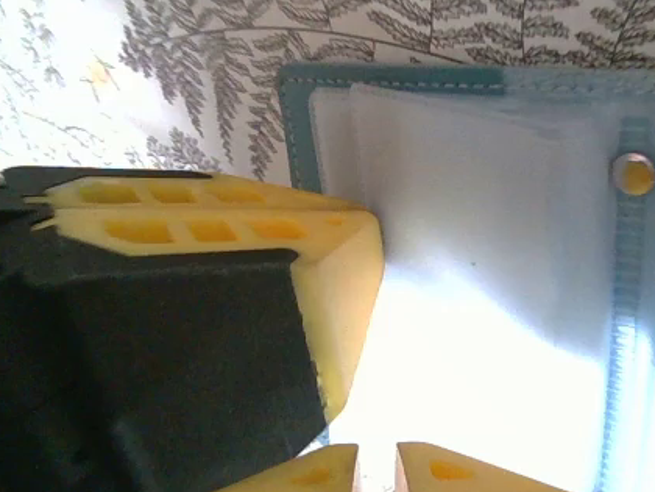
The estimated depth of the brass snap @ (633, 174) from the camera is 0.088 meters.
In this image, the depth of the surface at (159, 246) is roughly 0.095 meters.
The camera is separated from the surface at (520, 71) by 0.100 meters.
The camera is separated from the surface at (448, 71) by 0.109 meters.
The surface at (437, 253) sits 0.123 meters from the camera.
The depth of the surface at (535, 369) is 0.116 meters.
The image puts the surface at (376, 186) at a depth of 0.130 meters.
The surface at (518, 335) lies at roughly 0.116 meters from the camera.
